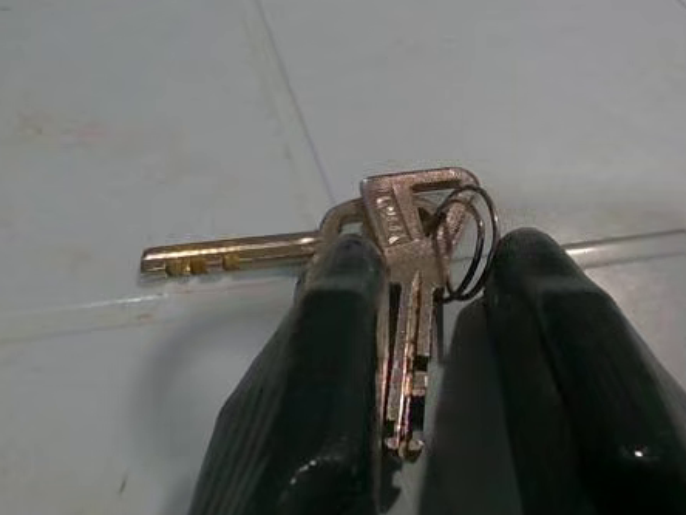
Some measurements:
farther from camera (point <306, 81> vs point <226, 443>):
point <306, 81>
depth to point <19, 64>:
15.1 cm
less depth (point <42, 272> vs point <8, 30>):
point <42, 272>
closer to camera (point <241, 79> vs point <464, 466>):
point <464, 466>
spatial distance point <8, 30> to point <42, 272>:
7.8 cm
